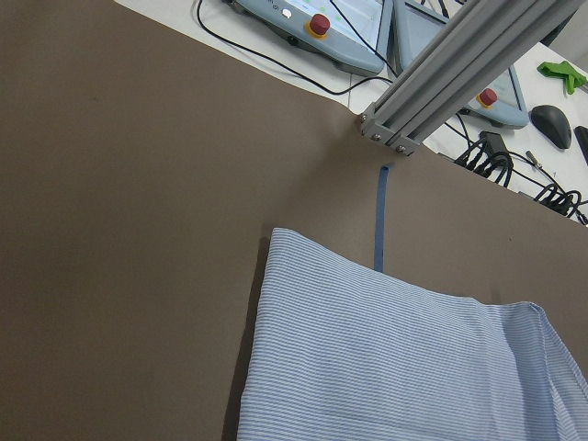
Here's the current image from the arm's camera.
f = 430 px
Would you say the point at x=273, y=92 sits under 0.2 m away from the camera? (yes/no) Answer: no
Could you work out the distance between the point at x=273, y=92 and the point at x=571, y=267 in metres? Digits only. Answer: 0.430
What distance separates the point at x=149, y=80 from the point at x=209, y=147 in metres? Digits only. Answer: 0.081
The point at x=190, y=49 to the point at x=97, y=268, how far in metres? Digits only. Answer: 0.239
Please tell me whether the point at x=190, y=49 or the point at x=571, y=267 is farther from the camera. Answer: point at x=571, y=267
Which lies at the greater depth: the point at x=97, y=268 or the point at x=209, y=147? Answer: point at x=209, y=147
